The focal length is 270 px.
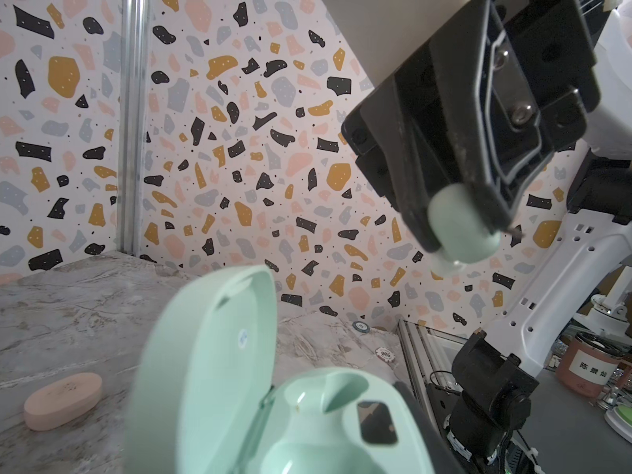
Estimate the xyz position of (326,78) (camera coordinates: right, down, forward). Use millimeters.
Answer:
(26, -328, 606)

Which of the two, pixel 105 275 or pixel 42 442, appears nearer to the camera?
pixel 42 442

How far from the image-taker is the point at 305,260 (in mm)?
685

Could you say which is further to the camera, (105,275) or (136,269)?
(136,269)

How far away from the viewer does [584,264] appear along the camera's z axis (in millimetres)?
286

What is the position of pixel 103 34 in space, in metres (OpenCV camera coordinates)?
(-0.410, -0.367, 0.563)

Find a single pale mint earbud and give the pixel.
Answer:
[462,229]

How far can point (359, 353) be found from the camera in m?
0.51

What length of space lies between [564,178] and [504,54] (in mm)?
677

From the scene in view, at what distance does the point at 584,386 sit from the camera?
515mm

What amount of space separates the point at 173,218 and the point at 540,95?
757mm

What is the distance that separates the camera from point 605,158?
0.936ft

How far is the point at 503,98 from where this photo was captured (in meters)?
0.10

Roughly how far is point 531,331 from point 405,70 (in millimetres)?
342

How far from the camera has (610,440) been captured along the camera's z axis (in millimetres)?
421

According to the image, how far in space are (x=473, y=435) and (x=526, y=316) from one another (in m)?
0.17

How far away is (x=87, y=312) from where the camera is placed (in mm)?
448

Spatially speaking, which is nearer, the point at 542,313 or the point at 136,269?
the point at 542,313
